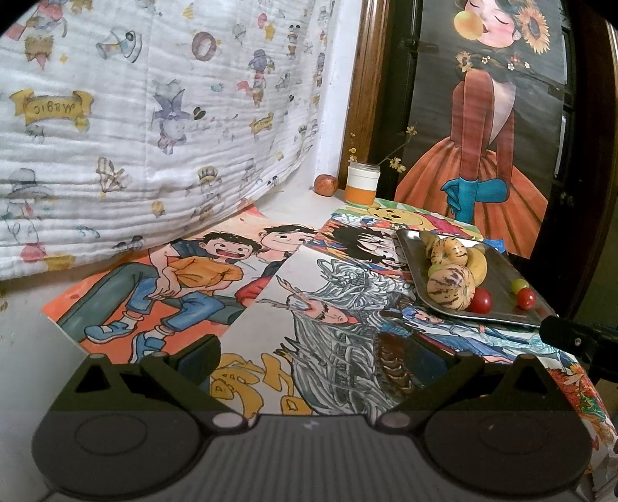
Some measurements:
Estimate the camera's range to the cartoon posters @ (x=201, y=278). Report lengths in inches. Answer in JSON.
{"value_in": 10}
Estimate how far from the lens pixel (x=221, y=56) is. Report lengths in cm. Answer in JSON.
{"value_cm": 24}
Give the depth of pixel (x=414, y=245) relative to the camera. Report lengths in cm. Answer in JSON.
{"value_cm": 47}
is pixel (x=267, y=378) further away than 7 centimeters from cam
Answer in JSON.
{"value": true}
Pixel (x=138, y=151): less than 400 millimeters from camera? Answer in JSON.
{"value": true}
